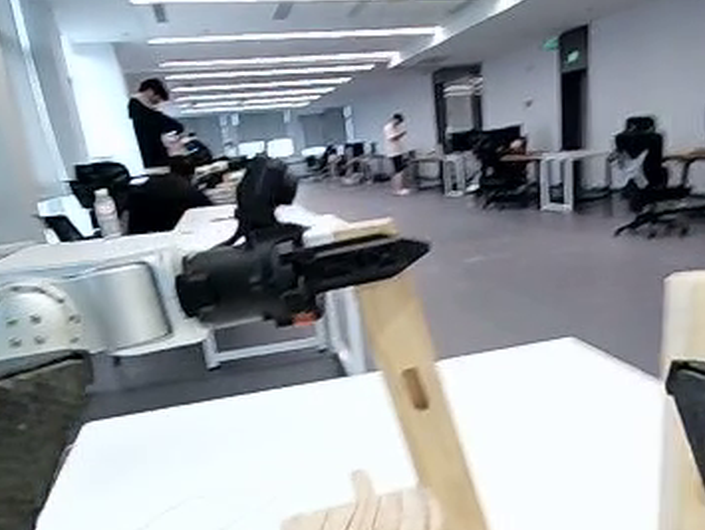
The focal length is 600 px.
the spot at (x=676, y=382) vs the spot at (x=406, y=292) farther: the spot at (x=406, y=292)
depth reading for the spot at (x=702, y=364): 8.8 cm
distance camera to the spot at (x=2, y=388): 7.7 cm
